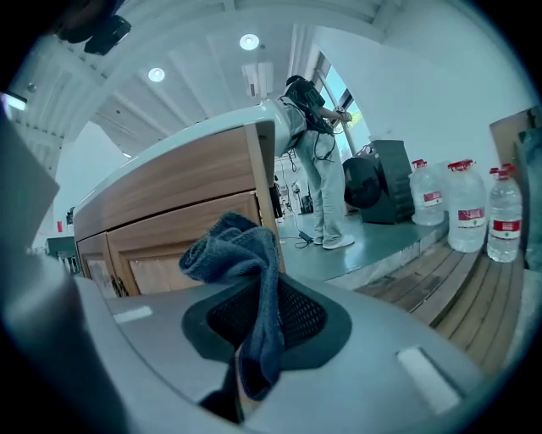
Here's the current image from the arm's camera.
(1) Farther one, the sink cabinet at 182,224 or the spot at 378,221?
Solution: spot at 378,221
(2) I wonder if the spot at 193,199 is further away from the camera than the spot at 384,251. True or false?
Solution: false
(3) How much farther off is the spot at 362,185 than the spot at 342,272 in meters? Digits only.
Solution: 0.80
(4) Checking: how far is the spot at 212,268 from my camera right now in meters? Digits only.
Solution: 0.10
(5) Let me know the depth of the spot at 214,98. (in meters) Digits only.
Solution: 4.45
